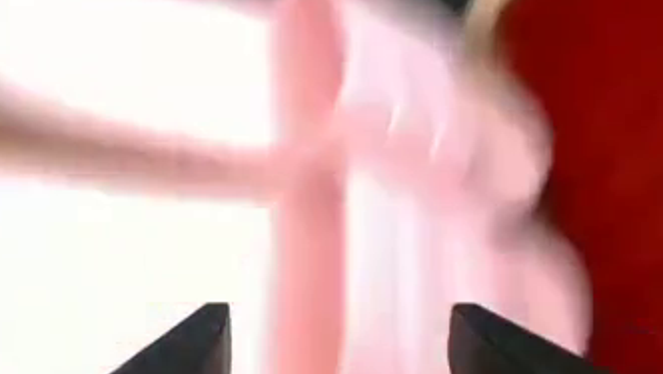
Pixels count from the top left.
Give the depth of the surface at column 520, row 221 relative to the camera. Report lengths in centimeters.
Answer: I'd estimate 29.1 cm.
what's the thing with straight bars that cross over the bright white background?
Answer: a blurry pink frame of bars
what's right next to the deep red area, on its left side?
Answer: a blurry pale pink thing with soft, wavy edges is next to the red area.
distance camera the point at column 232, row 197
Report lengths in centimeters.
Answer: 25.4 cm.
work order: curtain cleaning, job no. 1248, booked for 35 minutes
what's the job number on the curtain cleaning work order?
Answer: job no. 1248
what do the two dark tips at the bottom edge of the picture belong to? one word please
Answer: gripper
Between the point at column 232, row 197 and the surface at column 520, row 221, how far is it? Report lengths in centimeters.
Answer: It comes to 12.8 cm.
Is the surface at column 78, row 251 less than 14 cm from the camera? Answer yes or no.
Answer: no
